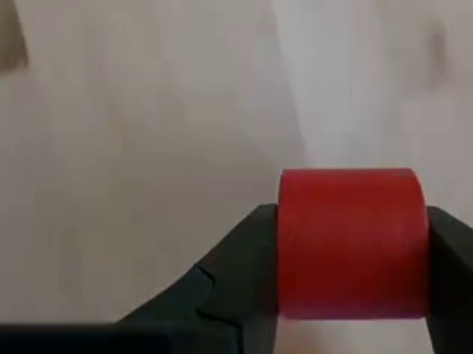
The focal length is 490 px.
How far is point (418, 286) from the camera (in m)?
0.095
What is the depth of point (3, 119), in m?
0.178
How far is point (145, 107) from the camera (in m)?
0.192
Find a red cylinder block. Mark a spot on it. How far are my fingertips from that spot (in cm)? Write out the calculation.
Where the fingertips would meet: pixel (349, 222), depth ≈ 10.9 cm
Red cylinder block: pixel (348, 240), depth ≈ 9.6 cm
Forward = object depth - fingertip depth = 9.6 - 10.9 = -1.3 cm
Right of the fingertips ≈ -0.1 cm
Down from the fingertips ≈ 0.1 cm
Straight-line distance = √(forward² + right² + down²) = √((-1.3)² + (-0.1)² + 0.1²) = 1.3 cm
